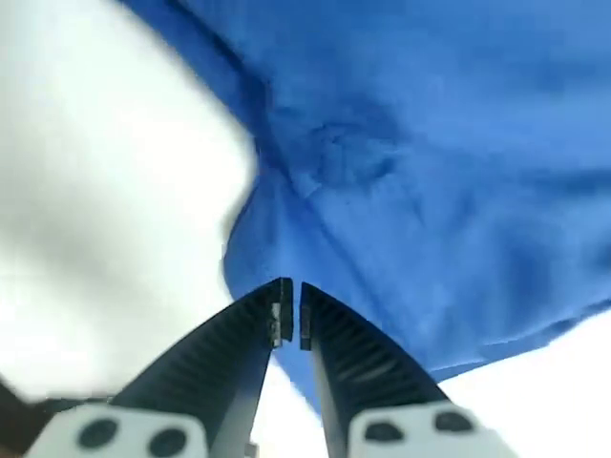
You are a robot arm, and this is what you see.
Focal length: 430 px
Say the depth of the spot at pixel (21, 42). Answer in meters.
0.134 meters

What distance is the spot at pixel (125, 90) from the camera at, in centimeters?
14.1 centimeters

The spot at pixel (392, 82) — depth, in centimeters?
13.7 centimeters

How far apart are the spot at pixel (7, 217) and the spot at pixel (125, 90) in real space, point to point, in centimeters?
7.1 centimeters

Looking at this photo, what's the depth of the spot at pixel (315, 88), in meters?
0.139 meters

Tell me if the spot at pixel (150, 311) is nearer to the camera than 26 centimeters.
yes

